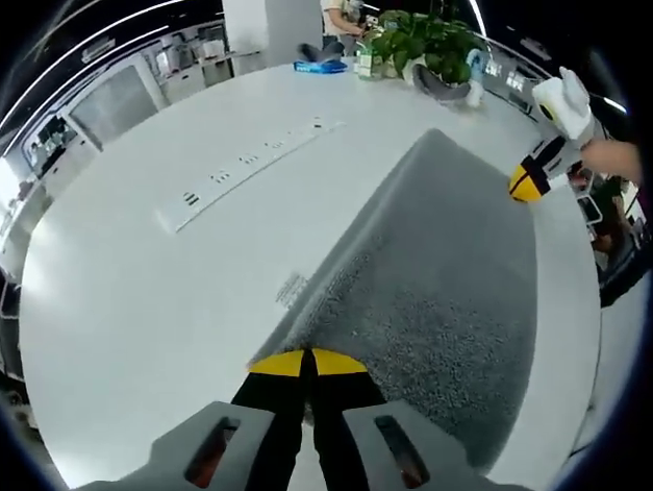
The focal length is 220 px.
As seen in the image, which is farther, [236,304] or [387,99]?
[387,99]

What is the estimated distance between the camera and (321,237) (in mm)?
175

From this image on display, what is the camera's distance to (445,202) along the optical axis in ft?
0.561

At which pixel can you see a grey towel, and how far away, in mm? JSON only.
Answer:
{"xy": [441, 278], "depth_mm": 134}

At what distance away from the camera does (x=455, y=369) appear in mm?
103

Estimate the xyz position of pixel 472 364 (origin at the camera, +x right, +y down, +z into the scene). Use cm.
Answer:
(9.6, 7.6, 10.4)

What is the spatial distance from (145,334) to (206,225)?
112 millimetres

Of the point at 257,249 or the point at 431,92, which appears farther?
the point at 431,92

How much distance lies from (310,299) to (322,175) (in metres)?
0.139

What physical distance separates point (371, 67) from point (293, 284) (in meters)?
0.651

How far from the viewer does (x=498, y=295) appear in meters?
0.129

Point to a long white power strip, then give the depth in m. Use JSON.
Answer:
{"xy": [243, 167], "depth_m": 0.230}

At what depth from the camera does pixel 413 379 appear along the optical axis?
101 mm

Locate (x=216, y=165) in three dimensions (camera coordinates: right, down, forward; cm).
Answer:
(-13.5, -10.0, 23.6)

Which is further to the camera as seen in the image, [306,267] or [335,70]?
[335,70]

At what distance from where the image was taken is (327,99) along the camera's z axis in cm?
37.0

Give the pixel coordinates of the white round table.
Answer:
(128, 299)

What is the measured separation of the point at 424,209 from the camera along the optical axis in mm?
165

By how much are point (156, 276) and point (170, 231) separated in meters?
0.049

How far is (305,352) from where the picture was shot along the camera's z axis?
0.328 ft
